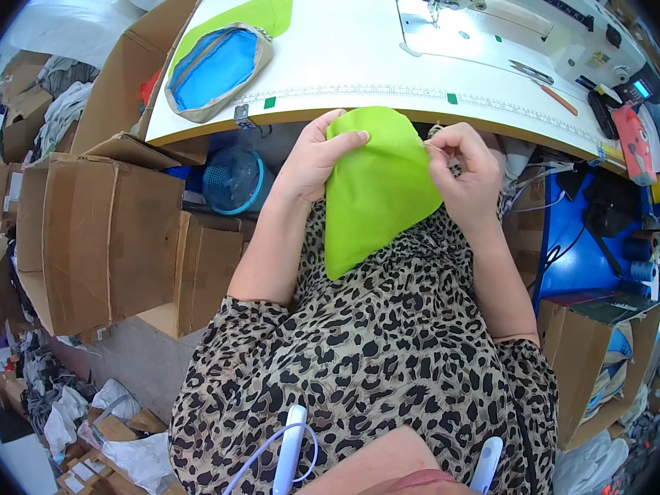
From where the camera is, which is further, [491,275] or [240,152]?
[240,152]

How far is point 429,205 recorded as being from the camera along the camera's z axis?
30.5 centimetres

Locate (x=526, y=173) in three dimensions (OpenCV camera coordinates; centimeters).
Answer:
(54.2, -20.4, 51.9)

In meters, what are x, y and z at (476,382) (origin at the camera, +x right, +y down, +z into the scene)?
(0.130, 0.119, 0.173)

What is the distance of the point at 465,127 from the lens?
0.619 feet

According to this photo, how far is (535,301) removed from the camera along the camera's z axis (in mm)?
427

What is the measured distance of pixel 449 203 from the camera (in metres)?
0.22

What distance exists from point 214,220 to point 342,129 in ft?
1.98

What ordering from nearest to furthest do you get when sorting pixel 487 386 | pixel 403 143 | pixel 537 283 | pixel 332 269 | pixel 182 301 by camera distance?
pixel 487 386, pixel 403 143, pixel 332 269, pixel 537 283, pixel 182 301

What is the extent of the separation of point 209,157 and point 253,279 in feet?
2.67

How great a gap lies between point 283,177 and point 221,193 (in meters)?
0.83

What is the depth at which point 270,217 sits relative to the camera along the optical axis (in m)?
0.28

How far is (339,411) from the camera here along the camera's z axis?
0.565 feet

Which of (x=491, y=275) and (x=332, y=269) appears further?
(x=332, y=269)

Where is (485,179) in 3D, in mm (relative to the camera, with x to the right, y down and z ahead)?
(137, -59, 187)

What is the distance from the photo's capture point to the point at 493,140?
0.47m

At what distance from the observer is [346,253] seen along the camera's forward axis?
0.33 metres

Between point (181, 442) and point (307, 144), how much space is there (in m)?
0.31

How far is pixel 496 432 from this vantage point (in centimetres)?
13.6

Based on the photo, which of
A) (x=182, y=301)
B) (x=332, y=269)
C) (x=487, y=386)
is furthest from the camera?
(x=182, y=301)

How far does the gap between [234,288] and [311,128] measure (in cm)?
23.6

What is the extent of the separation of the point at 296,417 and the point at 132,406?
7.771ft

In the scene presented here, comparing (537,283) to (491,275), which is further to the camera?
(537,283)
